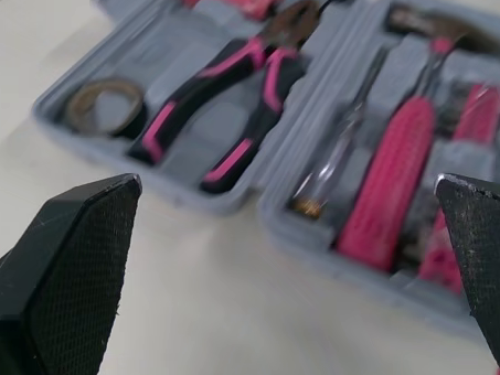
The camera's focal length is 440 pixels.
**To have a horizontal scan of the image reach the tape roll at [107, 106] only after the hammer at [366, 240], should it begin at the left or right edge?**
Right

**If this photo were mirrored left-to-right, would the tape roll at [107, 106] then appear to the right of the hammer at [366, 240]?**
Yes

